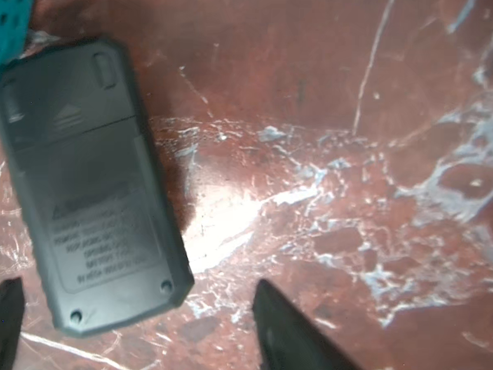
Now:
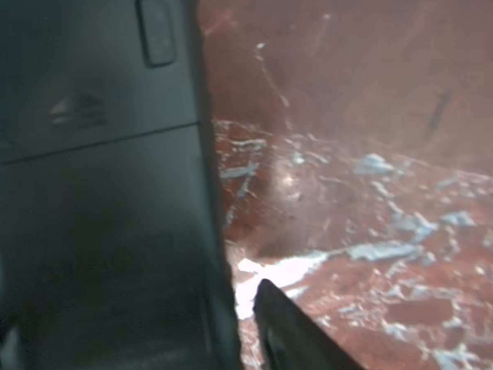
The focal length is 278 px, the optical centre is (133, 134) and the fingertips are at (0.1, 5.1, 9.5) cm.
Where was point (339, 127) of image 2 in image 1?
[242, 111]
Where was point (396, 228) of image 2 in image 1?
[300, 176]
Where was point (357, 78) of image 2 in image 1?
[244, 79]
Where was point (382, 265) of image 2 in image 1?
[299, 207]
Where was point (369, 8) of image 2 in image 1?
[240, 36]
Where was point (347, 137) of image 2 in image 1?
[249, 117]
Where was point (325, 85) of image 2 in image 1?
[226, 86]
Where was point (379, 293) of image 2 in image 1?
[304, 229]
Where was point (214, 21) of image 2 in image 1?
[151, 57]
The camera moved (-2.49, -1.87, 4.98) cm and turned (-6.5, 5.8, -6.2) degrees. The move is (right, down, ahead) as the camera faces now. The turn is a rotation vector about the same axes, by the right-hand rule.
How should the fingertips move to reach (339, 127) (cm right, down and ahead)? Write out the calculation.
Match in image 1: (242, 111)
Lens distortion: small
Corrected for the turn = (242, 111) rotated by (6.5, -5.8, 6.2) degrees = (215, 90)
Shift in x = 215 - 339 = -124 px
Pixels from centre = 215 - 133 = 82 px
Depth = (focal length × move right - pixels from centre × move ahead) / shift = (278 × (-2.49) - 82 × 4.98) / (-124) = (-692.22 - 408.36) / (-124) = -1100.58 / (-124) = 8.9 cm
Right of the camera = (x - centre x) × depth / focal length = (339 - 133) × 8.9 / 278 = 6.6 cm
Down from the camera = (y - centre y) × depth / focal length = (127 - 134) × 8.9 / 278 = -0.2 cm
From the fingertips = (right, down, depth) - fingertips = (6.6, -0.2, 8.9) - (0.1, 5.1, 9.5) = (6.5, -5.3, -0.6) cm
Between the fingers? no
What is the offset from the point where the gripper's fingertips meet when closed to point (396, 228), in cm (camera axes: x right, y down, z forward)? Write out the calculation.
Match in image 1: (300, 176)
Lens distortion: small
Corrected for the turn = (300, 176) rotated by (6.5, -5.8, 6.2) degrees = (258, 158)
Shift in x = 258 - 396 = -138 px
Pixels from centre = 258 - 133 = 125 px
Depth = (focal length × move right - pixels from centre × move ahead) / shift = (278 × (-2.49) - 125 × 4.98) / (-138) = (-692.22 - 622.5) / (-138) = -1314.72 / (-138) = 9.5 cm
Right of the camera ≈ 9.0 cm
Down from the camera ≈ 3.0 cm
From the fingertips = (right, down, depth) - fingertips = (9.0, 3.0, 9.5) - (0.1, 5.1, 9.5) = (8.9, -2.1, 0.0) cm
Between the fingers? no
